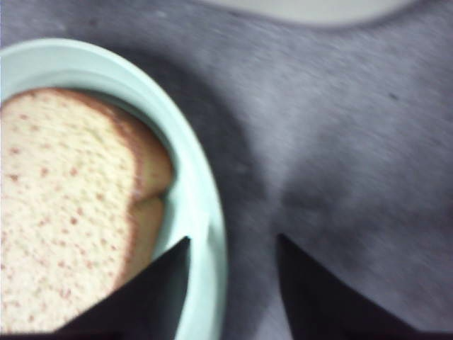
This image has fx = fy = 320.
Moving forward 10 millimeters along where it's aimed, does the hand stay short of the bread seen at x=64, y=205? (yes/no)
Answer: yes
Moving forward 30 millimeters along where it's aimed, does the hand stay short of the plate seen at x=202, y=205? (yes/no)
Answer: no
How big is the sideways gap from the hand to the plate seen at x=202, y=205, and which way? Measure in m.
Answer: That's 0.014 meters left.
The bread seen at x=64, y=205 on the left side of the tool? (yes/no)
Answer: yes
